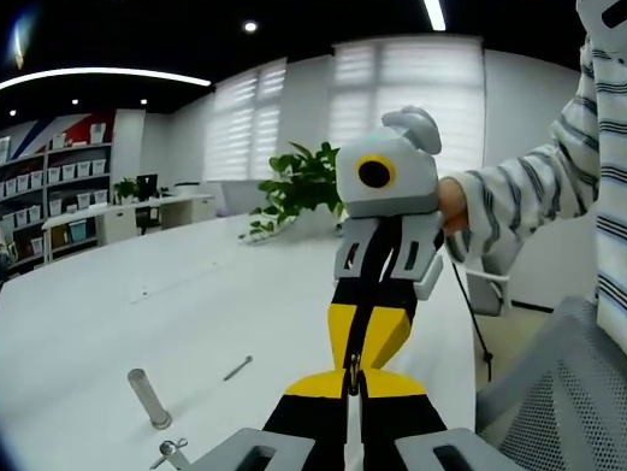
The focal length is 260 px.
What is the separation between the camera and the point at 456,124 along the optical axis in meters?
1.996

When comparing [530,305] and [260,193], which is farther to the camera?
[530,305]

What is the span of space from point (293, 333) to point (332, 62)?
10.314 ft

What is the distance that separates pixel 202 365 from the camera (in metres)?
0.269

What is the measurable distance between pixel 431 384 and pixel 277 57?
3.890 m

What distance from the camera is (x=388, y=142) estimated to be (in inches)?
6.39

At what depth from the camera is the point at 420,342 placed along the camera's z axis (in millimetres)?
326

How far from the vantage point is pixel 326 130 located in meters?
2.721

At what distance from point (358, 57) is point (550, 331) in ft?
10.219

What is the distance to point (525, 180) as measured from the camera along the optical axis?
22.0cm

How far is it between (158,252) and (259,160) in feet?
9.122

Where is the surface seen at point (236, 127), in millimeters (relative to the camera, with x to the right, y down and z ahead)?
(-1184, -1620, 3470)

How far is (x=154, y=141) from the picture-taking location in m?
4.443

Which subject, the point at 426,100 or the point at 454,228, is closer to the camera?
the point at 454,228

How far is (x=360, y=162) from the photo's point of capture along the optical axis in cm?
17.2

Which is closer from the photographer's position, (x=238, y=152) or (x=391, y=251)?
(x=391, y=251)

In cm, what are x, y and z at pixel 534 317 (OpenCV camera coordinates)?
(209.8, 74.7, 166.5)

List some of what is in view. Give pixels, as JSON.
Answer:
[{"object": "mesh chair", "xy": [585, 422]}]
